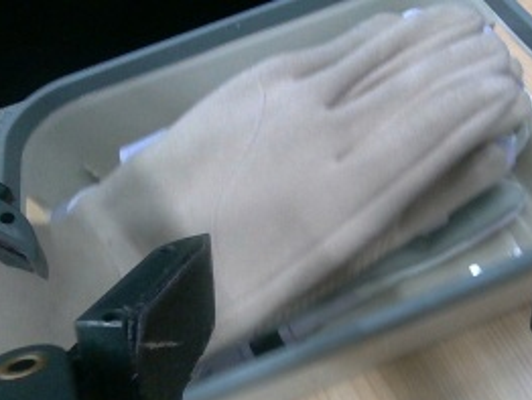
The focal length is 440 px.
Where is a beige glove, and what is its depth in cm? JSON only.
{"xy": [293, 167], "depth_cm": 16.5}
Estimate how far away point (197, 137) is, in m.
0.18
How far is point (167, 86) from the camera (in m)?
0.26
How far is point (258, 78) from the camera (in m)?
0.18
